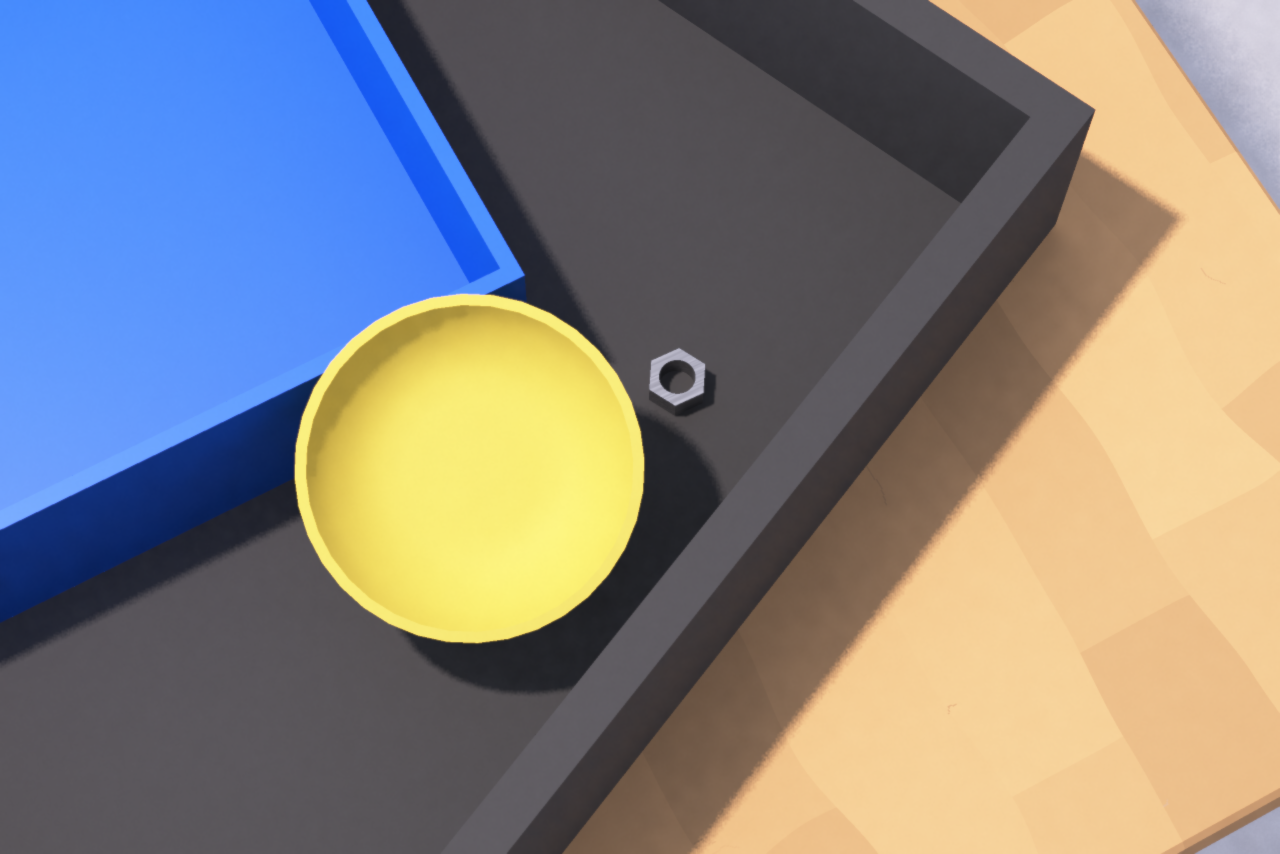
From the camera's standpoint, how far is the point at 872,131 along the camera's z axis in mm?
833

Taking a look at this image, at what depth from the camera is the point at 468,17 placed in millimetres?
855

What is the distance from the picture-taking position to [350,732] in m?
0.770

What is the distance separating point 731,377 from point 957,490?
0.075 m

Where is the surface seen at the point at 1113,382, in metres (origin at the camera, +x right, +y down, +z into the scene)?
(0.143, -0.013, 0.815)

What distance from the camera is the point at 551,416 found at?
0.758 meters

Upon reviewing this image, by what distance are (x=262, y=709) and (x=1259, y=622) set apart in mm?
290

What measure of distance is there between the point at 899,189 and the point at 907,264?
2.6 cm

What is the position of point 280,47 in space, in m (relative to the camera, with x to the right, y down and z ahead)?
(-0.113, -0.119, 0.847)

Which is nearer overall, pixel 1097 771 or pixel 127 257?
pixel 1097 771

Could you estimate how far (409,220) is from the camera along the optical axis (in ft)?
2.709

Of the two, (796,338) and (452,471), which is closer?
(452,471)

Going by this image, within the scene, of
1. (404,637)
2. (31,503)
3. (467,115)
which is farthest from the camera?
(467,115)

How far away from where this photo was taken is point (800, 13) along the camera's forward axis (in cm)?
80.3

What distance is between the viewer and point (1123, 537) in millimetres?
797

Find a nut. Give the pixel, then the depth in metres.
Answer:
(676, 364), 0.807 metres

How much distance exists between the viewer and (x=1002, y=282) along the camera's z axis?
2.667ft

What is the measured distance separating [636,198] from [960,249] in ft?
0.411
